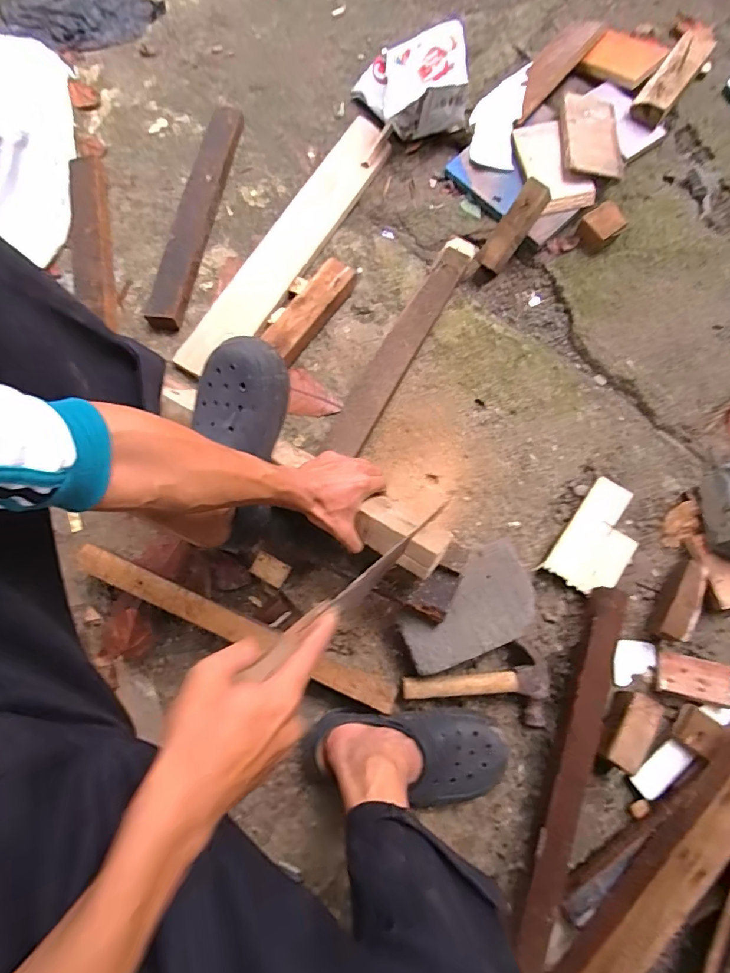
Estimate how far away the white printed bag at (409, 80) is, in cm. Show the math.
Edges: (422, 31), (421, 139)
Physical span ≈ 20.9 cm
Apparent span = √((422 - 421)² + (139 - 31)²) = 108 px
Focal length ≈ 470 px
Distance from the camera = focal length · physical span / apparent span = 470 · 20.9 / 108 = 91.0 cm
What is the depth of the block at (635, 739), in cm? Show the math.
Edges: (645, 694), (617, 768)
Physical span ≈ 10.7 cm
Apparent span = √((645 - 617)² + (768 - 694)²) = 79 px
Distance from the camera = focal length · physical span / apparent span = 470 · 10.7 / 79 = 63.7 cm
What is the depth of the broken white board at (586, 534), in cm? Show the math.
Edges: (631, 493), (570, 587)
Physical span ≈ 17.7 cm
Apparent span = √((631 - 570)² + (587 - 493)²) = 112 px
Distance from the camera = focal length · physical span / apparent span = 470 · 17.7 / 112 = 74.3 cm
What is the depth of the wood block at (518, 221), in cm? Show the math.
Edges: (542, 184), (485, 270)
Physical span ≈ 18.7 cm
Apparent span = √((542 - 485)² + (270 - 184)²) = 103 px
Distance from the camera = focal length · physical span / apparent span = 470 · 18.7 / 103 = 85.3 cm
